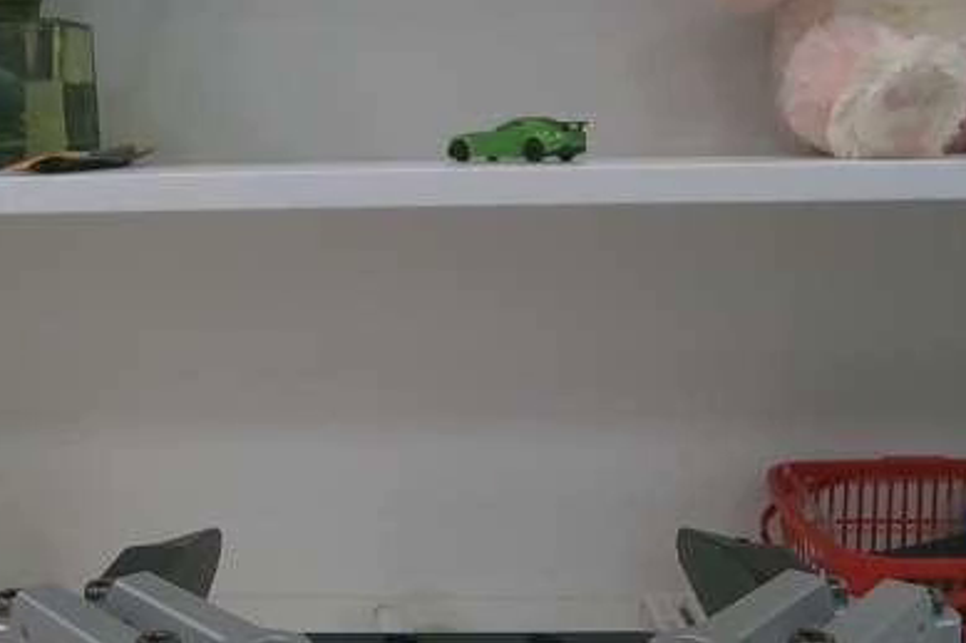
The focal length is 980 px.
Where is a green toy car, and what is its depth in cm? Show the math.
Location: (537, 137)
Edges: (453, 140), (587, 140)
Apparent size = 587 - 453 = 134 px
Real size ≈ 7.7 cm
Depth = focal length · real size / apparent size = 980 · 7.7 / 134 = 56.3 cm
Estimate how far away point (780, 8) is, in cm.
59.2
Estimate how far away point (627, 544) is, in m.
0.76
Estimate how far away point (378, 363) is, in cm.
73.6
